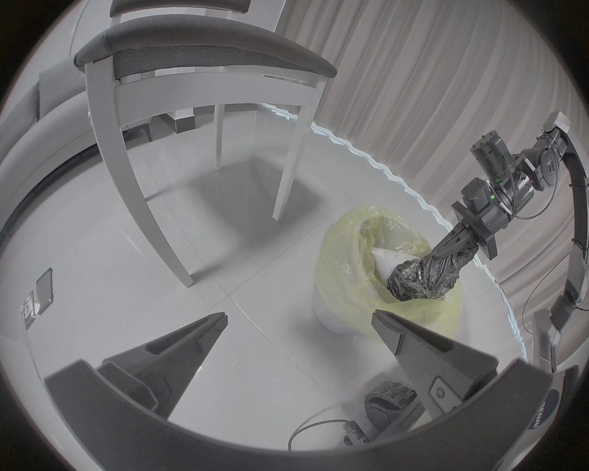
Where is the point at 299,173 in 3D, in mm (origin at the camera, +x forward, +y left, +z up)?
(769, -23, 315)

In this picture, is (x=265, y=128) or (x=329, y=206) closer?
(x=329, y=206)

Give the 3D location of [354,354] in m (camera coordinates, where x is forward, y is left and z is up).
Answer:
(0.335, -0.154, -0.305)

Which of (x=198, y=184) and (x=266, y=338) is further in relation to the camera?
(x=198, y=184)

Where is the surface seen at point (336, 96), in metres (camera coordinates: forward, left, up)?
(1.141, -0.382, 1.291)

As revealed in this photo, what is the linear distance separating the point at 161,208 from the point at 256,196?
0.34 metres

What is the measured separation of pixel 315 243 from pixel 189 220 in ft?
1.35

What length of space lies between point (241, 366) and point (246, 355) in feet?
0.09

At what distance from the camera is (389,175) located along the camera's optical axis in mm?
1209

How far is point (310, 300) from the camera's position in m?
0.40

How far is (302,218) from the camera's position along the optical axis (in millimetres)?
573

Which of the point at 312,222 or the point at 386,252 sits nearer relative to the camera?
the point at 386,252

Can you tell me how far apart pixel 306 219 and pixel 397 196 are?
2.724 feet

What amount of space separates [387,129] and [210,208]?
144.2 centimetres

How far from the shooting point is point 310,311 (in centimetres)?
38.2

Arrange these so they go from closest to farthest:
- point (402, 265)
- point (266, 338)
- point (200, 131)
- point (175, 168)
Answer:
point (402, 265)
point (266, 338)
point (175, 168)
point (200, 131)

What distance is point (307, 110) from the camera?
27.1 cm

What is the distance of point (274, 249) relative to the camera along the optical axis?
18.16 inches

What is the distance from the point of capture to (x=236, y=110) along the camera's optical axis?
1268 millimetres

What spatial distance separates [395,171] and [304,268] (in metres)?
1.27

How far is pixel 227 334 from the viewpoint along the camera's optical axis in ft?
0.98

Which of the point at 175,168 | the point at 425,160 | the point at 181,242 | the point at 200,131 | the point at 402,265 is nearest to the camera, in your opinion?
the point at 402,265

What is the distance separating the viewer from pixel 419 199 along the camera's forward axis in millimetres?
1126
